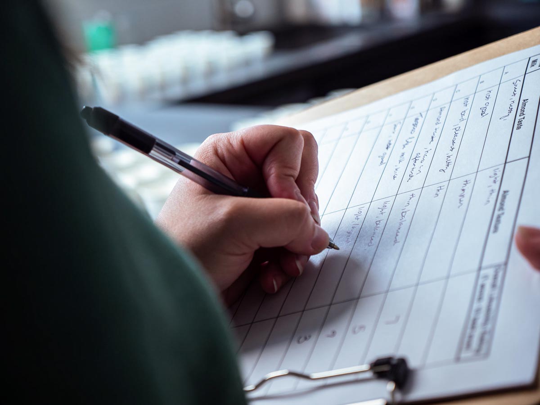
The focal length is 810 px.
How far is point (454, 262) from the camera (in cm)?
32.2
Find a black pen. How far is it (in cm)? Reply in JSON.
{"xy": [167, 155], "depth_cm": 37.0}
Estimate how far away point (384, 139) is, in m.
0.425
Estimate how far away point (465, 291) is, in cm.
30.9
